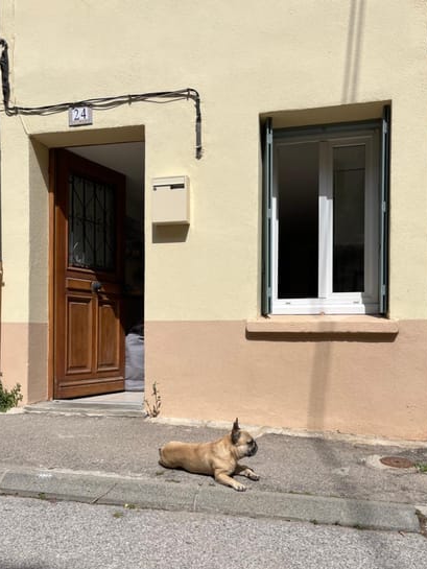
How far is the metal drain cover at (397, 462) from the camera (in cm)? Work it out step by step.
Edge pixels: (379, 460), (415, 464)
Real span ≈ 30.1 cm
Span in the image = sqrt((415 - 379)^2 + (464 - 460)^2) = 36 px
Focal length ≈ 550 px
Distance = focal length * real span / span in the image = 550 * 30.1 / 36 = 459.9 cm
